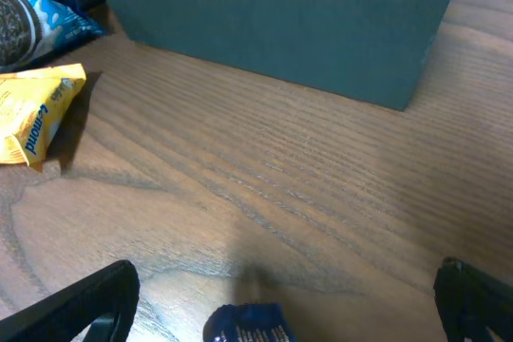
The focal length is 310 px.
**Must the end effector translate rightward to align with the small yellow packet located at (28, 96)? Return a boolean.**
False

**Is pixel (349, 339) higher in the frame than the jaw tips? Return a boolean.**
False

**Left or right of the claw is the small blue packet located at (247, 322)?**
Left

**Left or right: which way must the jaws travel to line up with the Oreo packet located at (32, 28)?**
Left

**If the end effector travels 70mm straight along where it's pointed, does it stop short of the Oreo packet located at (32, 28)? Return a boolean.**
True

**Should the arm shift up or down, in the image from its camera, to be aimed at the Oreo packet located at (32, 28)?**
Up

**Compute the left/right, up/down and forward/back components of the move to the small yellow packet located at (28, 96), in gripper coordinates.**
148mm to the left, then 37mm up, then 104mm forward

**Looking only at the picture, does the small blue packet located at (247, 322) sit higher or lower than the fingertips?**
Lower

